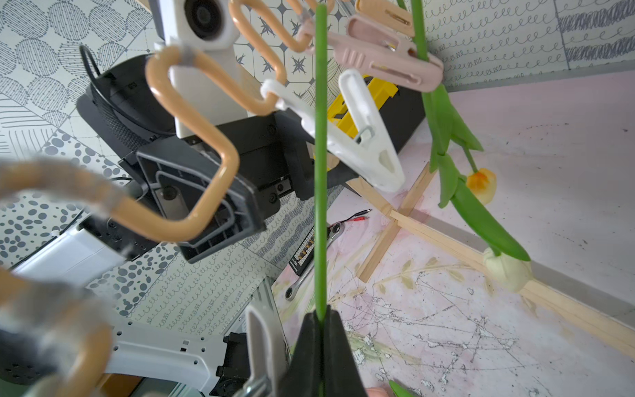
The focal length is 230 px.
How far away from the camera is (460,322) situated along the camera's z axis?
320 millimetres

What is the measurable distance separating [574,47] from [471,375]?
20.39 inches

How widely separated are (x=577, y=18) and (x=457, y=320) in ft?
1.559

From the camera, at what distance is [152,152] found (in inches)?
4.47

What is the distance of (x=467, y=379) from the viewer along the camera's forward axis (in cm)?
28.4

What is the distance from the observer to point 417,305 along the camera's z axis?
1.217ft

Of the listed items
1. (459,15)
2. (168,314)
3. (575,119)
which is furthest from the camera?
(168,314)

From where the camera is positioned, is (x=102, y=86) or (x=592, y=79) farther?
(x=592, y=79)

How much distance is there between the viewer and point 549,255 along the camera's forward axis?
0.290 m

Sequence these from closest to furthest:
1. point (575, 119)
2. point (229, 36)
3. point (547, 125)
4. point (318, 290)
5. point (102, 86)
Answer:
point (318, 290) < point (229, 36) < point (102, 86) < point (575, 119) < point (547, 125)

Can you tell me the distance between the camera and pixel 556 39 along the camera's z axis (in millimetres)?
394

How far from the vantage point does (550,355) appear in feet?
0.814

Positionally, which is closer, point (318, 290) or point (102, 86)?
point (318, 290)

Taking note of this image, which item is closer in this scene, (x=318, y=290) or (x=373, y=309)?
(x=318, y=290)

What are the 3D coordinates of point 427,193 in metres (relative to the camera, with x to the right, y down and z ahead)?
(0.226, -0.010, 0.473)

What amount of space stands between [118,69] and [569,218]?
0.502 metres

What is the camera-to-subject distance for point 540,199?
1.077ft

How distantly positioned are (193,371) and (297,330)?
21.8 centimetres

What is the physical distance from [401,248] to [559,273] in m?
0.214

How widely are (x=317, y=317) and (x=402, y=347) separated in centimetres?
34.2

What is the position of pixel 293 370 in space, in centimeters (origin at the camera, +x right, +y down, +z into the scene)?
(-0.7, 4.4, 6.5)

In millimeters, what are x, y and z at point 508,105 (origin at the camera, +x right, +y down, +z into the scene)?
(376, -170, 449)

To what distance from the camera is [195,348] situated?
1.280ft
